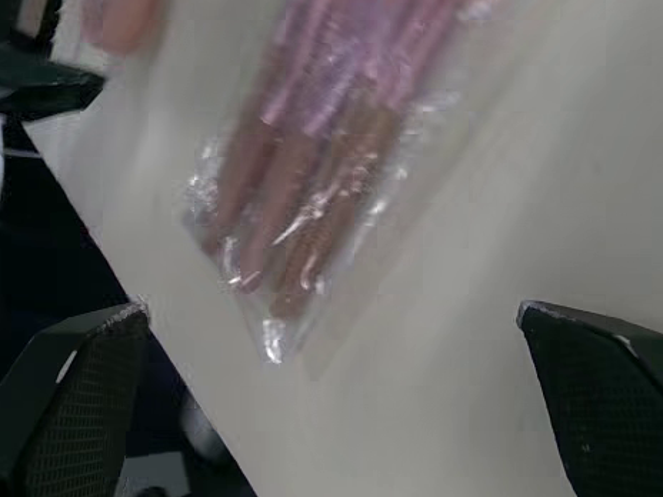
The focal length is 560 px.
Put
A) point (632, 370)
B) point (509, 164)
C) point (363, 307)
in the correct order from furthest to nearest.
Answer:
1. point (363, 307)
2. point (509, 164)
3. point (632, 370)

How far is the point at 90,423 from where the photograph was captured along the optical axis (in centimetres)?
7.0

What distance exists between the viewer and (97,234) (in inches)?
11.05

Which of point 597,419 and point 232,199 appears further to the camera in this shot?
point 232,199

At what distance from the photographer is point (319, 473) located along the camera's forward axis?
15.2 cm

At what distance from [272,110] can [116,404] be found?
0.394ft

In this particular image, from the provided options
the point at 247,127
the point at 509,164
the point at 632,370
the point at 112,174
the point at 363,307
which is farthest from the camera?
the point at 112,174

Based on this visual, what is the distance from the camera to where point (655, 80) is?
10.3 centimetres

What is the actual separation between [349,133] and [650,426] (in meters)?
0.102

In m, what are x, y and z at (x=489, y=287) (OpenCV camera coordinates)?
(0.033, 0.008, 0.120)

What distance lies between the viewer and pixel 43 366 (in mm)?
67

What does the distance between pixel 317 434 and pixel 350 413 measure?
0.57 inches

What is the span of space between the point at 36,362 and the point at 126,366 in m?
0.019

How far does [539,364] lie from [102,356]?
70 millimetres

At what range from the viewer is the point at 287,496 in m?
0.160

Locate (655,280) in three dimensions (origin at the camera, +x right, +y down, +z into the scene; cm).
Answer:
(5.4, 0.5, 9.8)

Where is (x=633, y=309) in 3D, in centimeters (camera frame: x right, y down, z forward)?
(5.2, 1.0, 10.0)

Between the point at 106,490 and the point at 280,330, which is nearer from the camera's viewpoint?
the point at 106,490

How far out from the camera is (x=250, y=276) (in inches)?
7.07

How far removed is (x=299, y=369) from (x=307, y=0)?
109 mm

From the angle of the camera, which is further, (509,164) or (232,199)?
(232,199)

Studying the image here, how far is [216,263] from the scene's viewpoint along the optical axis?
0.641ft

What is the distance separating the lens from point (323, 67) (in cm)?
16.2
